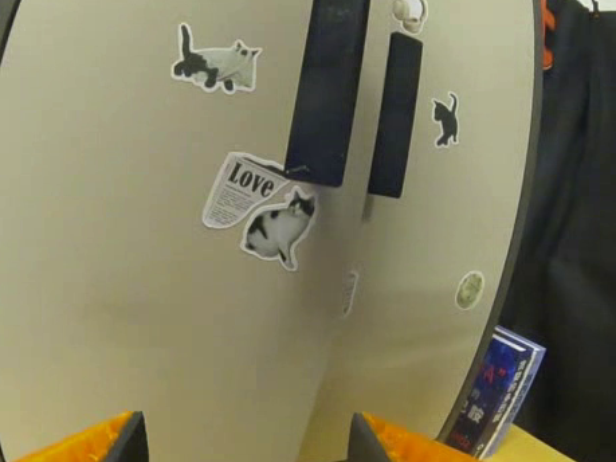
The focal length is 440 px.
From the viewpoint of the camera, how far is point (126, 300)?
0.223m

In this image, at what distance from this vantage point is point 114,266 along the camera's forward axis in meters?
0.220

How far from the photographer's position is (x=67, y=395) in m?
0.232

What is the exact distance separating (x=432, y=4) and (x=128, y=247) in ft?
0.963

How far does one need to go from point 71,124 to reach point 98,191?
0.152ft

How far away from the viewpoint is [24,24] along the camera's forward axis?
187mm

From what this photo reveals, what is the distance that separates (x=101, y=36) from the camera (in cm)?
19.7

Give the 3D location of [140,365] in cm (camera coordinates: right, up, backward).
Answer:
(-9.8, -9.2, -23.0)

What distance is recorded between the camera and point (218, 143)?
215 mm

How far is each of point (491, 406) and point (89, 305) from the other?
0.474 meters

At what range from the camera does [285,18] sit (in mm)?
209

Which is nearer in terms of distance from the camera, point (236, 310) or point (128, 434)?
point (128, 434)

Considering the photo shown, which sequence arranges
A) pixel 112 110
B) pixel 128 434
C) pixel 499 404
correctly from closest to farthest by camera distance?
1. pixel 128 434
2. pixel 112 110
3. pixel 499 404

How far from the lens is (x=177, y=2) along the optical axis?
199 millimetres

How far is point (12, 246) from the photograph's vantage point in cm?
21.0

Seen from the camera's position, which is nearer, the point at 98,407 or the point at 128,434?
the point at 128,434

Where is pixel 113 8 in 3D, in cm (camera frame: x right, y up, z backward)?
(-10.5, 14.5, -19.5)

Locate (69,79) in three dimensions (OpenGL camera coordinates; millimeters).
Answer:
(-130, 97, -199)

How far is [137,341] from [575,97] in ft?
3.052

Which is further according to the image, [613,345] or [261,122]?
[613,345]

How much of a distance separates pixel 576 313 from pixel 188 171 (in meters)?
0.773

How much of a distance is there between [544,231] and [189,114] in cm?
78.9

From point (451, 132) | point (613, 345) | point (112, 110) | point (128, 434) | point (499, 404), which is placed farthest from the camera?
point (613, 345)
